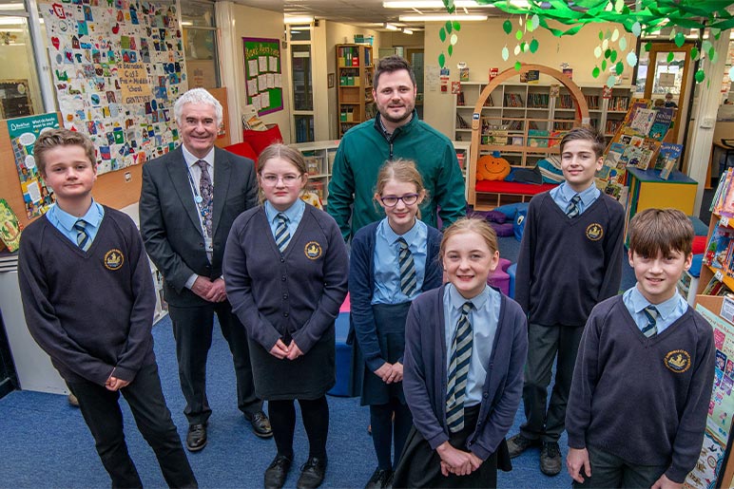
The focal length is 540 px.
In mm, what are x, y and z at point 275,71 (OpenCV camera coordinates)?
(-1248, -2355, 7391)

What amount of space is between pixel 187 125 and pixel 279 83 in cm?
552

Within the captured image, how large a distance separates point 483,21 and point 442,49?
2.60 ft

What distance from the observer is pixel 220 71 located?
19.8 ft

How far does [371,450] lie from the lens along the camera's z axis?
2.72 m

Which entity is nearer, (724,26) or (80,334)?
(80,334)

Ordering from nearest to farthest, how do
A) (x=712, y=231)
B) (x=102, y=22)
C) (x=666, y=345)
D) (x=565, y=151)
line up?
(x=666, y=345) < (x=565, y=151) < (x=712, y=231) < (x=102, y=22)

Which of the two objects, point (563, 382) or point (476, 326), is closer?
point (476, 326)

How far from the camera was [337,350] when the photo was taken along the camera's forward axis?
319 centimetres

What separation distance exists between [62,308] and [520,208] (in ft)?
17.3

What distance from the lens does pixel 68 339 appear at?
76.7 inches

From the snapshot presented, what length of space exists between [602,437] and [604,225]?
925mm

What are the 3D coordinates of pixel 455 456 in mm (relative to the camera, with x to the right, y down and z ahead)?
(285, 679, 1739)

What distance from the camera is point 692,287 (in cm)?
346

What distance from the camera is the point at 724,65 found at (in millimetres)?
5508

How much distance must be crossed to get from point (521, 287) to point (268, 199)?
119 cm

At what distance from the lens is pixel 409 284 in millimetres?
2125

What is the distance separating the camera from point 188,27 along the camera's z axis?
5.36 m

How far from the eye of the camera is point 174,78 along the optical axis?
16.3ft

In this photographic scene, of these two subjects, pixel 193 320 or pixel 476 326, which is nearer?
pixel 476 326

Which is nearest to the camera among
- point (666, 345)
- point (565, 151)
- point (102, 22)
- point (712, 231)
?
point (666, 345)

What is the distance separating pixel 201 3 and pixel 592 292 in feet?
16.6

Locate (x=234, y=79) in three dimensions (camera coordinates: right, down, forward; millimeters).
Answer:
(-1484, -1851, 6078)
